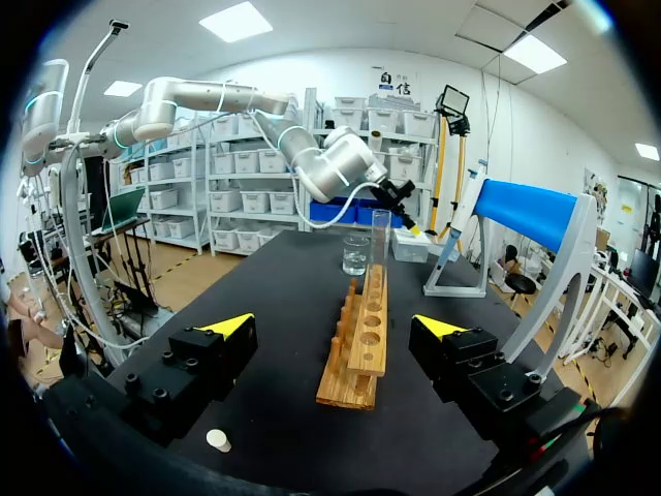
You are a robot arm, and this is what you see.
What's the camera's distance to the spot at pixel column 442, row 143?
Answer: The camera is 60.8 in from the spot at pixel column 442, row 143.
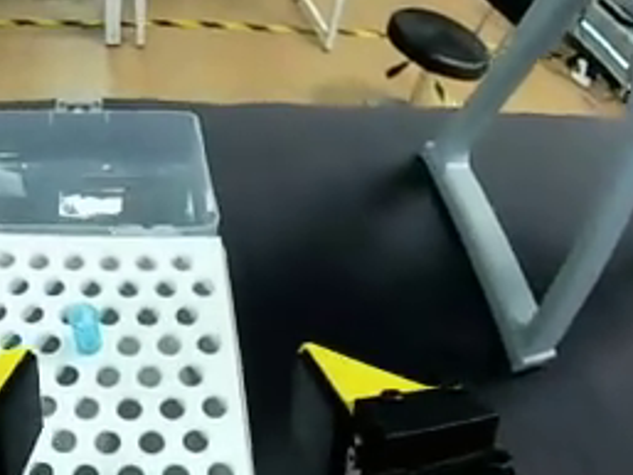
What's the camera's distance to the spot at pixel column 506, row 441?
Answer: The camera is 9.7 in from the spot at pixel column 506, row 441.
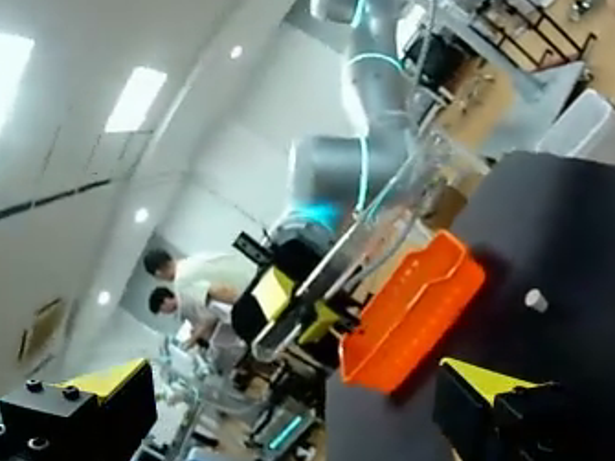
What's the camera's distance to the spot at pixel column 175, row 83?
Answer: The camera is 140.0 in from the spot at pixel column 175, row 83.
